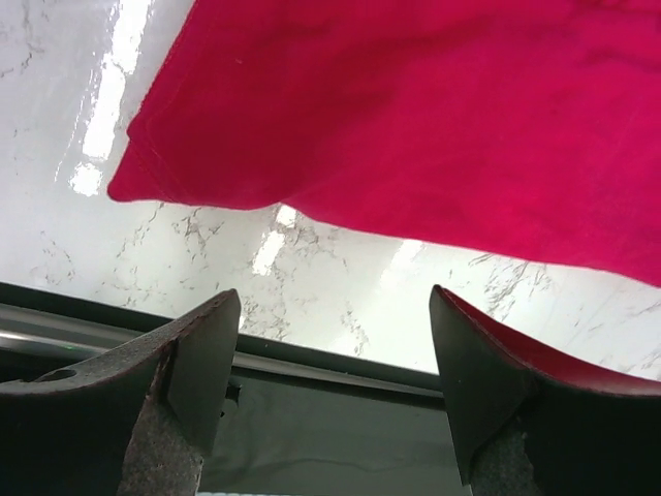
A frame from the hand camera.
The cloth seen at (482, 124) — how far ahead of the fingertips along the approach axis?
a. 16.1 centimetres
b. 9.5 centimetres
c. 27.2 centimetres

b. 9.5 centimetres

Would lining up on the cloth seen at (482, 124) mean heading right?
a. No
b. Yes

b. Yes

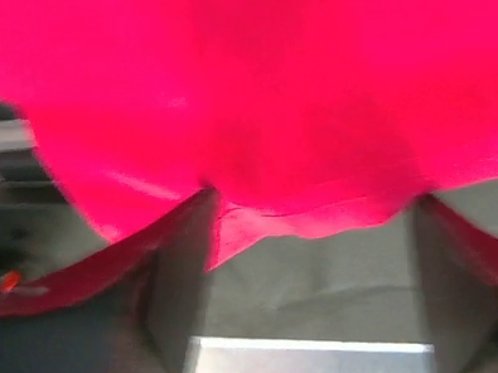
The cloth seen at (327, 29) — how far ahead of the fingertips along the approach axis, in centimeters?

1.1 centimetres

